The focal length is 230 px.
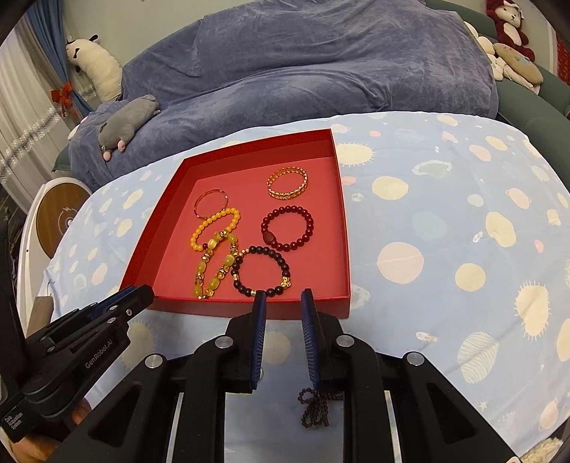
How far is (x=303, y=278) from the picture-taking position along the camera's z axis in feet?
0.72

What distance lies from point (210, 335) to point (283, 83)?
0.91m

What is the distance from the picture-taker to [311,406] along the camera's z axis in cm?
14.3

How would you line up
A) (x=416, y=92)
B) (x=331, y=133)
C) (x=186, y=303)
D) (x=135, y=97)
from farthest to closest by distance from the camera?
1. (x=135, y=97)
2. (x=416, y=92)
3. (x=331, y=133)
4. (x=186, y=303)

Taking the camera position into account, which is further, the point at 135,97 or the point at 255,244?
the point at 135,97

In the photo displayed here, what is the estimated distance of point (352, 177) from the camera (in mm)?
294

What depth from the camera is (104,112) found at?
1005 mm

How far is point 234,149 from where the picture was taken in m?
0.33

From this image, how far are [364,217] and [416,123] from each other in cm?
27.0

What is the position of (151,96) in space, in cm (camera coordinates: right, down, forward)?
(-82.1, -85.0, 107.4)

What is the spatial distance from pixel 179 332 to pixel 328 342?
197mm

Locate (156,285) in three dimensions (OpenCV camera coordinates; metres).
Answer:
(-0.166, 0.069, 0.259)

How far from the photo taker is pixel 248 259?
250 millimetres

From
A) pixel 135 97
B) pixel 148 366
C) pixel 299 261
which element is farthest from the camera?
pixel 135 97

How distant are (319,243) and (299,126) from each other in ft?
0.94

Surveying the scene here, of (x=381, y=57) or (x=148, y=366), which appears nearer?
(x=148, y=366)

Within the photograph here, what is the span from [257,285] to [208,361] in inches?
6.40

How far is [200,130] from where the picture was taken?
2.749ft

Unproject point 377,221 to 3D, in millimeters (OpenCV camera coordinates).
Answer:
(102, -11, 241)

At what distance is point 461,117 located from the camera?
351 millimetres

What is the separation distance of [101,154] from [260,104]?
0.92 meters

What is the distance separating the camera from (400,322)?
17.0cm

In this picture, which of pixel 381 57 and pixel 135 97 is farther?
pixel 135 97
